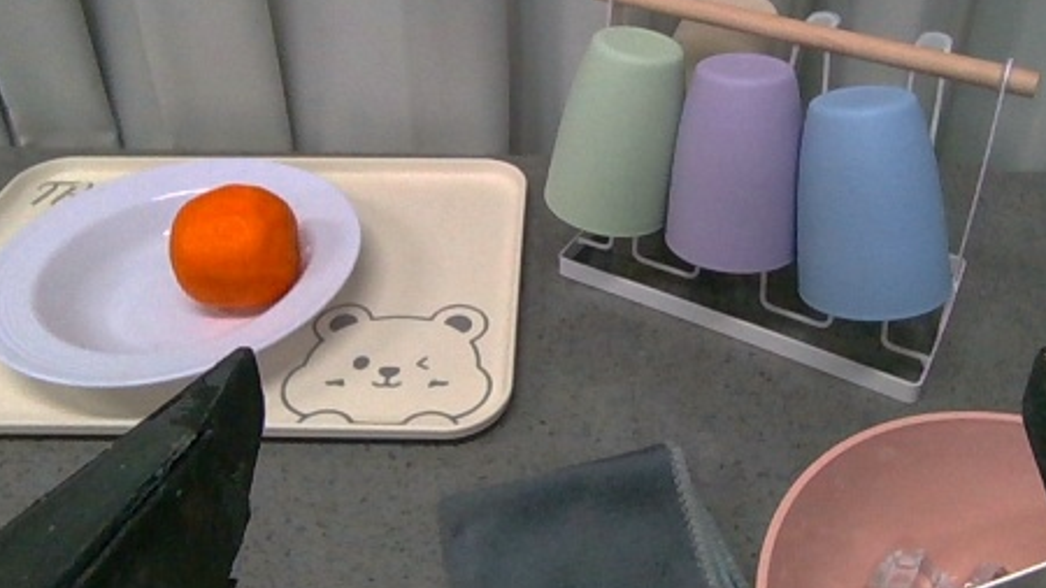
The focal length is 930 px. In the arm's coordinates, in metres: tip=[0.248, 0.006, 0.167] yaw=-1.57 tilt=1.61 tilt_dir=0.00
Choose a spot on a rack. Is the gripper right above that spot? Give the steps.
Rack: at (819, 31)
Where the gripper would land: below the image
Gap right in the image: about 0.137 m
Gap up in the image: about 0.407 m
Image right, in the arm's axes = (cos(yaw), sin(yaw)) = (cos(-1.57), sin(-1.57)) = (0.001, -1.000)
Image up, in the arm's axes = (-sin(yaw), cos(yaw)) = (1.000, 0.001)
Move = gap right * image right + gap up * image up = 0.137 * (0.001, -1.000) + 0.407 * (1.000, 0.001) = (0.407, -0.137) m
Target = tip + move = (0.248, 0.006) + (0.407, -0.137) = (0.655, -0.131) m
Distance to move = sqrt(0.407^2 + (-0.137)^2) = 0.429 m
Lined up (within 0.02 m)? 0.429 >= 0.02, so no
